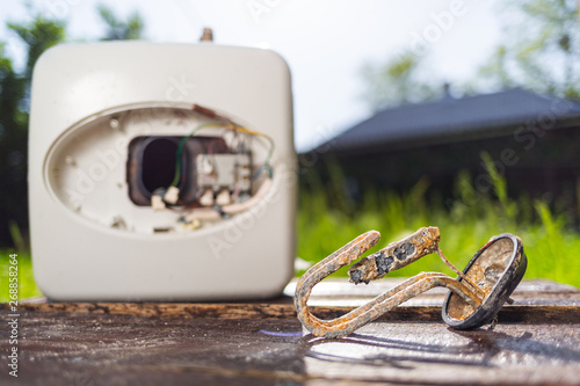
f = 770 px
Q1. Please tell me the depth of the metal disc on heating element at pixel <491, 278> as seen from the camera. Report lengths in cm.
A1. Approximately 71.8 cm.

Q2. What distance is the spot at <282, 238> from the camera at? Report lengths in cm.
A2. Approximately 87.8 cm.

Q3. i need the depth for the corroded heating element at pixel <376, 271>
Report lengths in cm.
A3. Approximately 68.6 cm.

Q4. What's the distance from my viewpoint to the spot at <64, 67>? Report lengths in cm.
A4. Approximately 88.0 cm.

